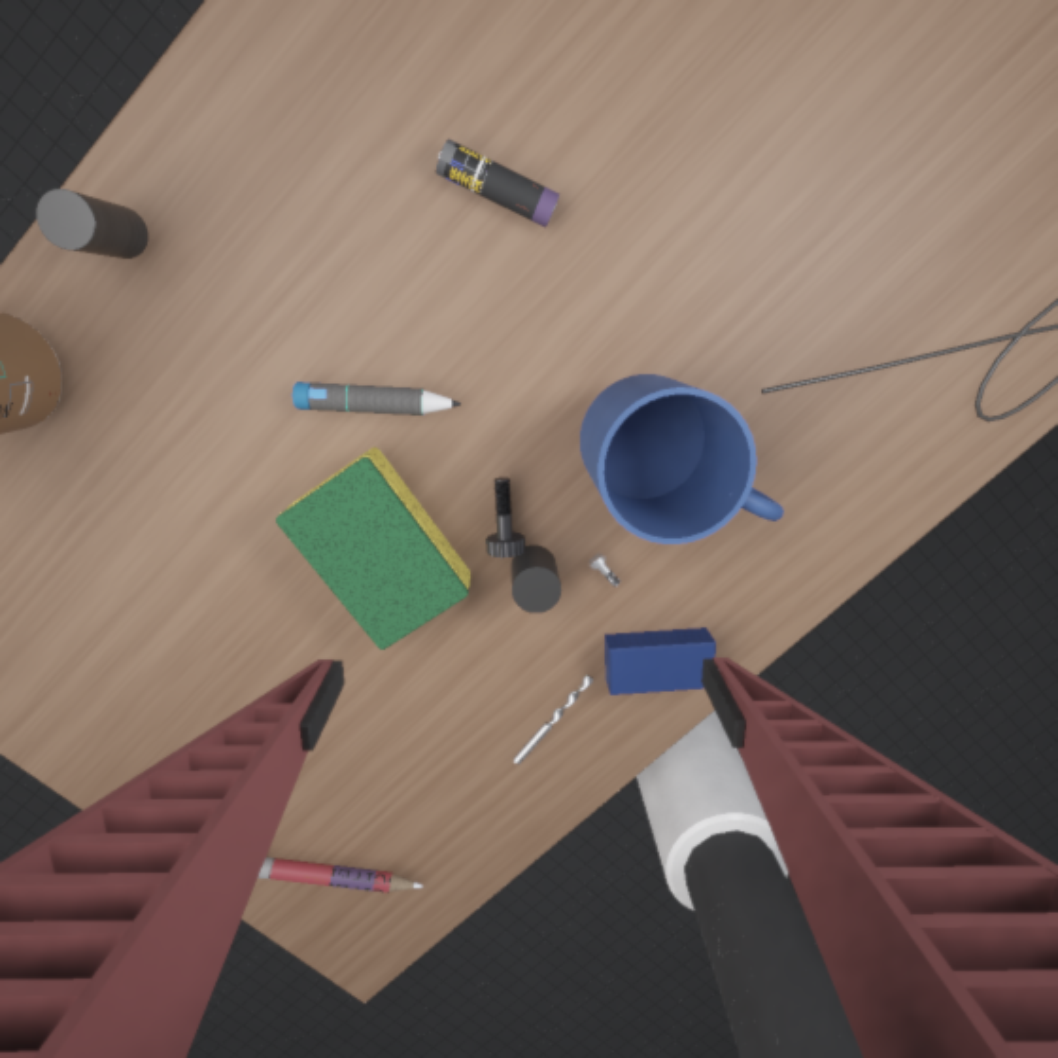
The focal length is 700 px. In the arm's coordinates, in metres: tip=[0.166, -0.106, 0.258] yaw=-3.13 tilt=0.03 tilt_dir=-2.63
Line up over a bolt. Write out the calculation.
Bolt: at (505, 533)
Spot straight below the gripper: (509, 436)
Offset right in the image ≈ -0.003 m
Offset up in the image ≈ -0.056 m
Image right, in the arm's axes = (cos(yaw), sin(yaw)) = (cos(-3.13), sin(-3.13)) = (-1.000, -0.012)
Image up, in the arm's axes = (-sin(yaw), cos(yaw)) = (0.012, -1.000)
Move = offset right × image right + offset up × image up = -0.003 × (-1.000, -0.012) + (-0.056) × (0.012, -1.000) = (0.002, 0.056) m
Goal = tip + move = (0.166, -0.106) + (0.002, 0.056) = (0.168, -0.050) m
Length of the move = √(0.002² + 0.056²) = 0.056 m
Lined up already (within 0.02 m)? 0.056 ≥ 0.02, so no
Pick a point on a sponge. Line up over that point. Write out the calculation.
Sponge: at (376, 548)
Spot straight below the gripper: (509, 436)
Offset right in the image ≈ -0.077 m
Offset up in the image ≈ -0.058 m
Image right, in the arm's axes = (cos(yaw), sin(yaw)) = (cos(-3.13), sin(-3.13)) = (-1.000, -0.012)
Image up, in the arm's axes = (-sin(yaw), cos(yaw)) = (0.012, -1.000)
Move = offset right × image right + offset up × image up = -0.077 × (-1.000, -0.012) + (-0.058) × (0.012, -1.000) = (0.076, 0.059) m
Goal = tip + move = (0.166, -0.106) + (0.076, 0.059) = (0.242, -0.047) m
Length of the move = √(0.076² + 0.059²) = 0.096 m
Lined up already (within 0.02 m)? 0.096 ≥ 0.02, so no
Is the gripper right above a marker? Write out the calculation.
Marker: at (367, 399)
Spot straight below the gripper: (509, 436)
Offset right in the image ≈ -0.081 m
Offset up in the image ≈ 0.024 m
Image right, in the arm's axes = (cos(yaw), sin(yaw)) = (cos(-3.13), sin(-3.13)) = (-1.000, -0.012)
Image up, in the arm's axes = (-sin(yaw), cos(yaw)) = (0.012, -1.000)
Move = offset right × image right + offset up × image up = -0.081 × (-1.000, -0.012) + 0.024 × (0.012, -1.000) = (0.081, -0.023) m
Goal = tip + move = (0.166, -0.106) + (0.081, -0.023) = (0.247, -0.129) m
Length of the move = √(0.081² + (-0.023)²) = 0.084 m
Lined up (within 0.02 m)? 0.084 ≥ 0.02, so no
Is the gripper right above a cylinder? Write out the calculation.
Cylinder: at (535, 580)
Spot straight below the gripper: (509, 436)
Offset right in the image ≈ 0.015 m
Offset up in the image ≈ -0.077 m
Image right, in the arm's axes = (cos(yaw), sin(yaw)) = (cos(-3.13), sin(-3.13)) = (-1.000, -0.012)
Image up, in the arm's axes = (-sin(yaw), cos(yaw)) = (0.012, -1.000)
Move = offset right × image right + offset up × image up = 0.015 × (-1.000, -0.012) + (-0.077) × (0.012, -1.000) = (-0.016, 0.077) m
Goal = tip + move = (0.166, -0.106) + (-0.016, 0.077) = (0.150, -0.029) m
Length of the move = √((-0.016)² + 0.077²) = 0.079 m
Lined up (within 0.02 m)? 0.079 ≥ 0.02, so no
